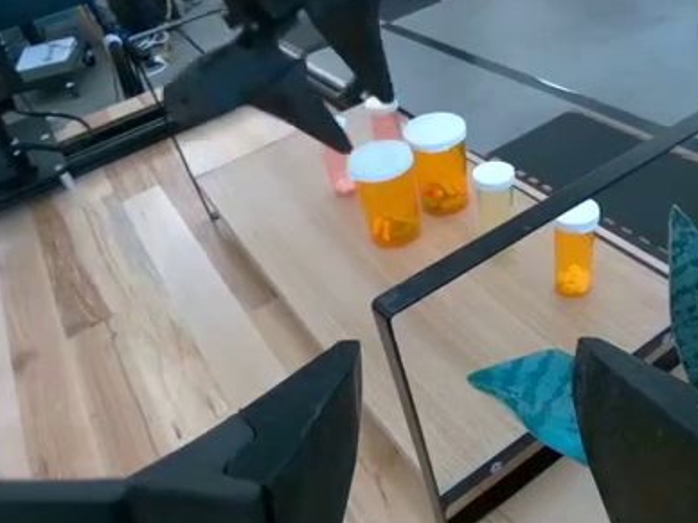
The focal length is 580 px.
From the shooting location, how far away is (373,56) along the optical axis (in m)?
0.38

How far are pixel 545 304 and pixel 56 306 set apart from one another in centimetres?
42.6

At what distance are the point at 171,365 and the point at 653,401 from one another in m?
0.42

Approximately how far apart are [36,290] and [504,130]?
6.550 feet

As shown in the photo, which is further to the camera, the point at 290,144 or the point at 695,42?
the point at 695,42

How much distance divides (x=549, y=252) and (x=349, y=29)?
0.20m

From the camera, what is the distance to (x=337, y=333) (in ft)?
1.25

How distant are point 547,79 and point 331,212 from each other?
234.8cm

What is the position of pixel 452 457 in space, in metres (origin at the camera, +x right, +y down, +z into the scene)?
(0.053, 0.100, 0.293)

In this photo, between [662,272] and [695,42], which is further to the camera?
[695,42]

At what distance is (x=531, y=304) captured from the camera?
0.36 metres

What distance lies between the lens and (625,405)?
3.12 inches

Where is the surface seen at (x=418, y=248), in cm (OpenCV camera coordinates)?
(5.1, -0.9, 42.2)

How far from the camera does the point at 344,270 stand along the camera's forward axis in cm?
42.4

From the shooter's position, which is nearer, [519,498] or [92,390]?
[519,498]

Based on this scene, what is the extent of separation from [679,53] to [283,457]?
2.94 m

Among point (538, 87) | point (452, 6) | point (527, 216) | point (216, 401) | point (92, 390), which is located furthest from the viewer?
point (452, 6)

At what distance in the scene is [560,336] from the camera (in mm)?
332

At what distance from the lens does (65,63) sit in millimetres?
3479

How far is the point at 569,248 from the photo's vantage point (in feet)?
1.11

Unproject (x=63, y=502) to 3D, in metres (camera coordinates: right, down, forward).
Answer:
(-0.017, 0.015, 0.037)

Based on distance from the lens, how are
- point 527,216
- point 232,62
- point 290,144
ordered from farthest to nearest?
1. point 290,144
2. point 232,62
3. point 527,216

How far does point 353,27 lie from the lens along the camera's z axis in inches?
14.57
